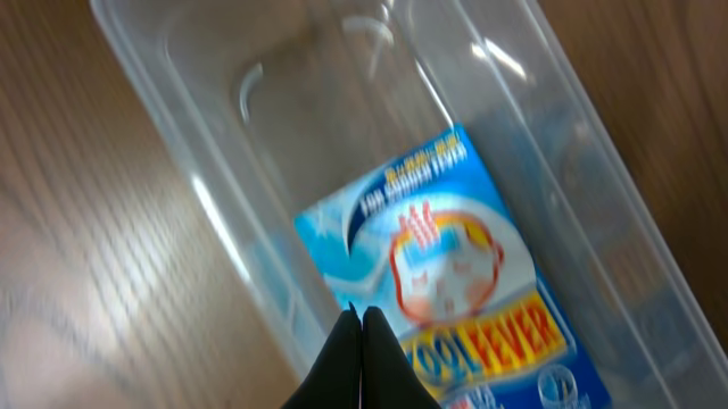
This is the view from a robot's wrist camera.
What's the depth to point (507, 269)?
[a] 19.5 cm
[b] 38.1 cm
a

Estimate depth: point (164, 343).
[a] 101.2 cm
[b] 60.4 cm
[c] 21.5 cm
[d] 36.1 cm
c

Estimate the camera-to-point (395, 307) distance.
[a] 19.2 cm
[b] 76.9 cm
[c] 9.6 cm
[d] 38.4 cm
a

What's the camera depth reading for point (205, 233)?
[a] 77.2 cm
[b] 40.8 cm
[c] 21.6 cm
c

